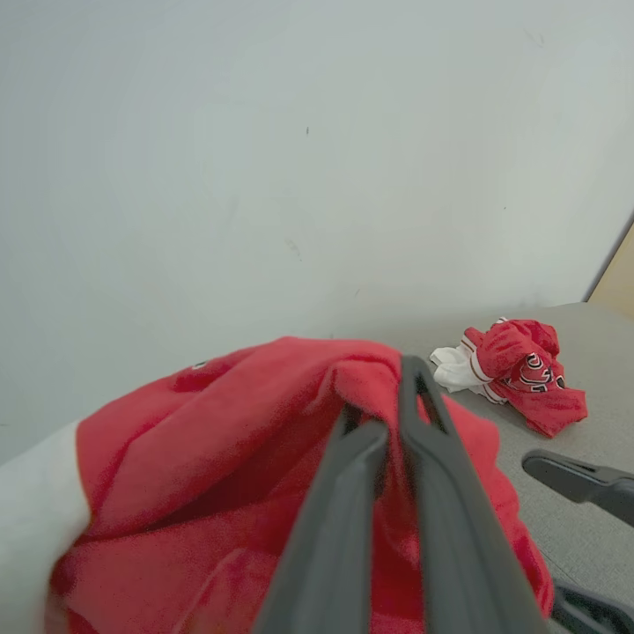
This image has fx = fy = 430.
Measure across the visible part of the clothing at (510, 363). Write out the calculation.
Real span ≈ 20.4 cm
Edge pixels: (461, 341), (584, 398)
Span in pixels = √((584 − 461)² + (398 − 341)²) = 136 px
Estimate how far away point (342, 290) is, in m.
0.78
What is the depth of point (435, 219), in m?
0.85
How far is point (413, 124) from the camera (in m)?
0.69
